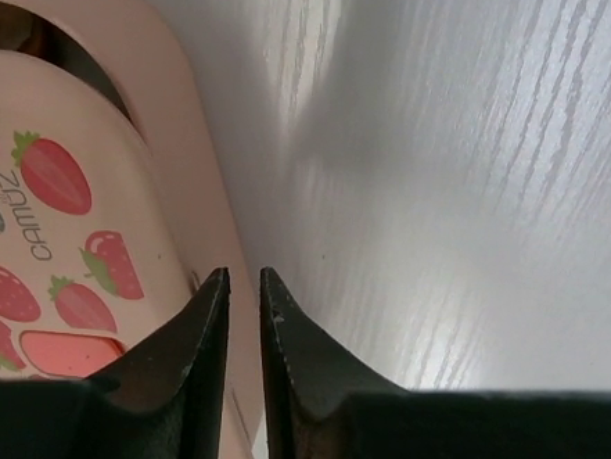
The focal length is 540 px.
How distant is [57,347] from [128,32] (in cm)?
10.1

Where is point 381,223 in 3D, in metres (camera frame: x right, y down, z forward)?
(0.024, -0.002, 0.177)

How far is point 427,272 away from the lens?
0.18 meters

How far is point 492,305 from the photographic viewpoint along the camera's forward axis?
0.19 meters

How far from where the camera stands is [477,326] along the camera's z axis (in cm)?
19.2

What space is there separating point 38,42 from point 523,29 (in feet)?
0.43

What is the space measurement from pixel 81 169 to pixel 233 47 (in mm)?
58

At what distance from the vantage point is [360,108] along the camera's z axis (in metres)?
0.16

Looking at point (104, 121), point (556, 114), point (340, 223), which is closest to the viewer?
point (104, 121)

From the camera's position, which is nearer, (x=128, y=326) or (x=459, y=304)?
(x=128, y=326)

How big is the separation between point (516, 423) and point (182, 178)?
120mm

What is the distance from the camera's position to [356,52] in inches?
5.82

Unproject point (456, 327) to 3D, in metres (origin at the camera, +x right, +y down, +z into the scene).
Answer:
(0.052, 0.034, 0.195)

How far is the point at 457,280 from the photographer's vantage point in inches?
7.21

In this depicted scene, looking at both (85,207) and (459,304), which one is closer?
(85,207)

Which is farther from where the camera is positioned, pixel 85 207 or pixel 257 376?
pixel 257 376

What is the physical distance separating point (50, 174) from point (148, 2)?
0.194 ft

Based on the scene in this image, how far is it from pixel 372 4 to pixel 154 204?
0.08m

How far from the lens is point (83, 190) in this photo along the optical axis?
0.428ft

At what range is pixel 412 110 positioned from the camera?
0.15 m

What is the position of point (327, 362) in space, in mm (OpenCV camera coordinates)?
(3, 21, 86)

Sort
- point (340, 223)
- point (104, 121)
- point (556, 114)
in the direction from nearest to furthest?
point (104, 121) < point (556, 114) < point (340, 223)

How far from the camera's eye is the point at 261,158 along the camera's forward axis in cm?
17.3
